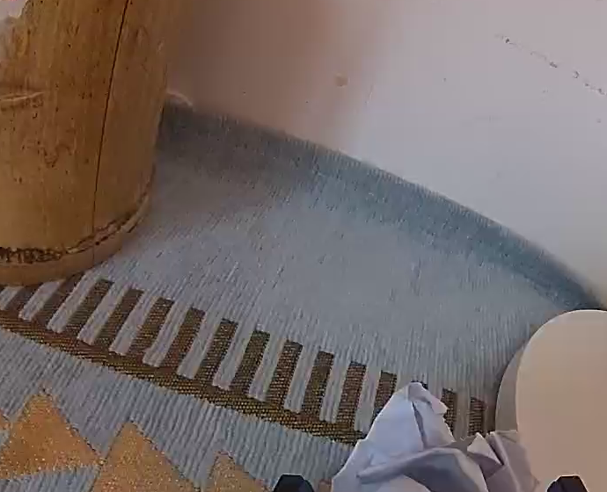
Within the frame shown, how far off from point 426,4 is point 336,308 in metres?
0.115

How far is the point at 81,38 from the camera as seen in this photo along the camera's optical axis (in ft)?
0.381

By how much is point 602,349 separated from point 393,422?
0.124m

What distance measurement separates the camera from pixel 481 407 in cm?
16.6

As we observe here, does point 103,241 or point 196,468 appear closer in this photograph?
point 196,468

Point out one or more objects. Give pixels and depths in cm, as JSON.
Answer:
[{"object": "tan bamboo pen holder", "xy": [28, 53], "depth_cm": 11.1}]

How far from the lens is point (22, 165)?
13.1cm

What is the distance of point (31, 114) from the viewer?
122 millimetres

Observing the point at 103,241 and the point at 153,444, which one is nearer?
the point at 153,444

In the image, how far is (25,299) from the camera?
0.499ft

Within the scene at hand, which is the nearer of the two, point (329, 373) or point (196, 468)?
point (196, 468)

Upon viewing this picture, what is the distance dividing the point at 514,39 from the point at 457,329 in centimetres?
11.2

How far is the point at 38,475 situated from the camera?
0.113 meters

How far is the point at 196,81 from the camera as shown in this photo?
0.719 feet

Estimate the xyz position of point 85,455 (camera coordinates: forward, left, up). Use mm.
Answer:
(121, 56, -48)

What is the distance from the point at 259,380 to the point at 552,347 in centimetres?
10.3

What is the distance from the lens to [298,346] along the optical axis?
0.546ft

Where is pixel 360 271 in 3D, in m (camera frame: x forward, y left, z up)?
(0.203, -0.021, -0.009)
